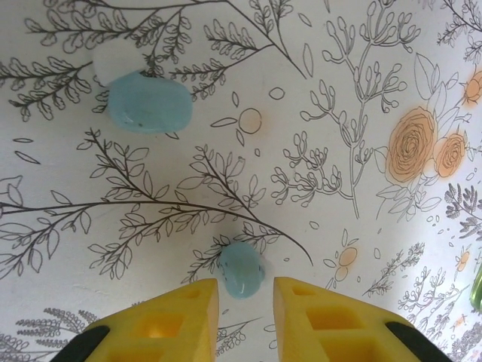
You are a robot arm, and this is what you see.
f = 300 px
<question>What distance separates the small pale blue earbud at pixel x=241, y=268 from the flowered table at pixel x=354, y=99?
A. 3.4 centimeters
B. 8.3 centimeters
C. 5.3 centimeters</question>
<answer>B</answer>
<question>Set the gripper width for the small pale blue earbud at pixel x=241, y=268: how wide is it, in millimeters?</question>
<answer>16 millimeters</answer>
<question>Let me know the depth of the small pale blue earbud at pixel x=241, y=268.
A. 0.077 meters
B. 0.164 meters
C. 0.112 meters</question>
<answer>C</answer>
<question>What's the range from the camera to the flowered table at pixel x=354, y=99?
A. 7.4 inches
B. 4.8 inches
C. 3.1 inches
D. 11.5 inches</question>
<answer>B</answer>
